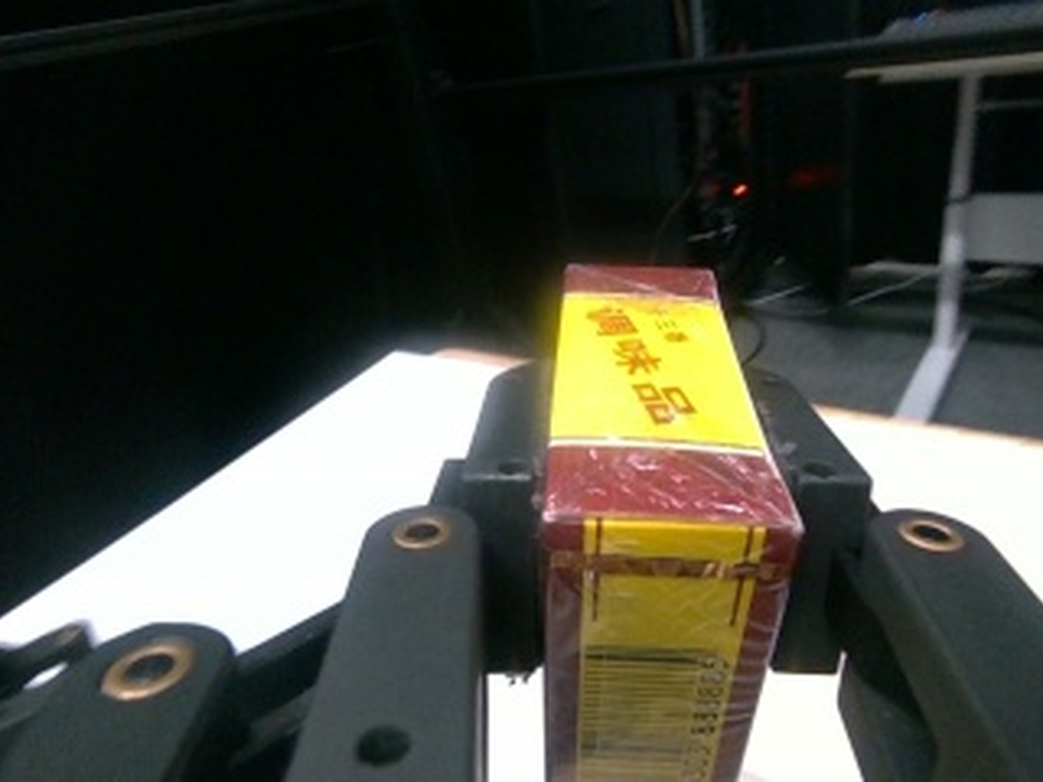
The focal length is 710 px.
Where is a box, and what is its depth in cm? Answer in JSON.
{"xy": [663, 539], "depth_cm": 6.4}
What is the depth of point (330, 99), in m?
1.380
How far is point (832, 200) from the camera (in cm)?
166.7
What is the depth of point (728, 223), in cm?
201.9
